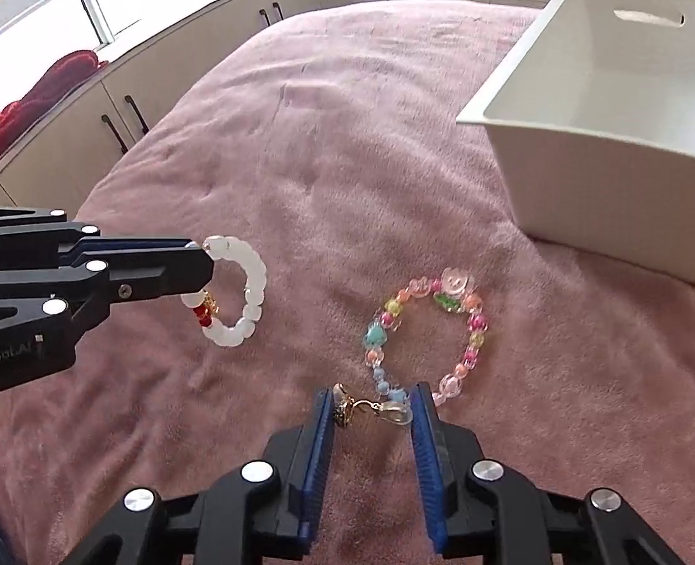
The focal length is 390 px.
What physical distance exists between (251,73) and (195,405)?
44.2 centimetres

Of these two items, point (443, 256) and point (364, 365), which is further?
point (443, 256)

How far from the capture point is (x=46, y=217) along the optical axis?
0.134m

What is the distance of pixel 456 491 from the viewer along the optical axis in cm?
7.0

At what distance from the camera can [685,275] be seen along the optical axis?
168 mm

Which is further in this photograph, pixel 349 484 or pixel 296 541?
pixel 349 484

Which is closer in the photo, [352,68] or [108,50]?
[352,68]

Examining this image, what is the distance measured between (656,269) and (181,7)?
1.624 metres

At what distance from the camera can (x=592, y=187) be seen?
0.175 meters

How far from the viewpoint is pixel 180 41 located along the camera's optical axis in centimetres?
88.8

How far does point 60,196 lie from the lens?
2.416 feet

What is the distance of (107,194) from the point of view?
394mm

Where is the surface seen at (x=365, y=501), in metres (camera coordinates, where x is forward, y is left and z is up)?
(0.173, -0.007, -0.108)

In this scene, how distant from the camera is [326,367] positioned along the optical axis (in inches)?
8.57

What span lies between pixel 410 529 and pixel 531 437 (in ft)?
0.241

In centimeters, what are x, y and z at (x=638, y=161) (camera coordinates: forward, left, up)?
(14.0, -13.5, 5.9)

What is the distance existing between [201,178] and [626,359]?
37.5 cm
